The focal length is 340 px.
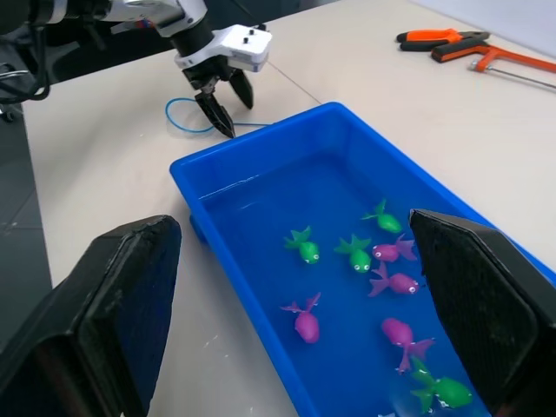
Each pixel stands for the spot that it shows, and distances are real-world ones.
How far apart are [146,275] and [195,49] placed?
36.0 cm

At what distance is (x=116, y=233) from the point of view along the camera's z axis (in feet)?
0.247

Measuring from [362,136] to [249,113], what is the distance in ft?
0.684

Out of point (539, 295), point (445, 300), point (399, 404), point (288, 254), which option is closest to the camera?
point (539, 295)

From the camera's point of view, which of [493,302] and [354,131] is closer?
[493,302]

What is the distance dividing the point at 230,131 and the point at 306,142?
126mm

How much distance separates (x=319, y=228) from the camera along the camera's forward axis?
13.10 inches

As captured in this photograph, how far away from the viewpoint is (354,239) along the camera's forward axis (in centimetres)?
31.8

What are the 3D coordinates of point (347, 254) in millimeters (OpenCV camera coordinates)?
(64, 43, 310)

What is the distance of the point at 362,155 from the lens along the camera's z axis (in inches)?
14.53

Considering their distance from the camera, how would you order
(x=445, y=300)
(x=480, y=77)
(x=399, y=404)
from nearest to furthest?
(x=445, y=300) → (x=399, y=404) → (x=480, y=77)

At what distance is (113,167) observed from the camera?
0.450 meters

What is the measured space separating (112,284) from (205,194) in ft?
1.003

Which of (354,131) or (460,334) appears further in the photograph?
(354,131)

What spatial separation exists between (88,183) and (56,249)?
0.104 m

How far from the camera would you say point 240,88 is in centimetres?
45.0

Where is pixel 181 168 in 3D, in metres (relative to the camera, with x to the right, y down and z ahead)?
(-0.092, -0.036, 0.326)

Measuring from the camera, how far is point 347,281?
0.958ft

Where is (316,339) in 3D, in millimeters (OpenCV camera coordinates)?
(30, 101, 258)

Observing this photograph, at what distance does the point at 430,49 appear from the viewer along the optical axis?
615 millimetres

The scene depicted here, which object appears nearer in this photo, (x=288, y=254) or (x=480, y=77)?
(x=288, y=254)

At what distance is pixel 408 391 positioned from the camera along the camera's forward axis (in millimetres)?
232

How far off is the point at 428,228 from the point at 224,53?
346 mm
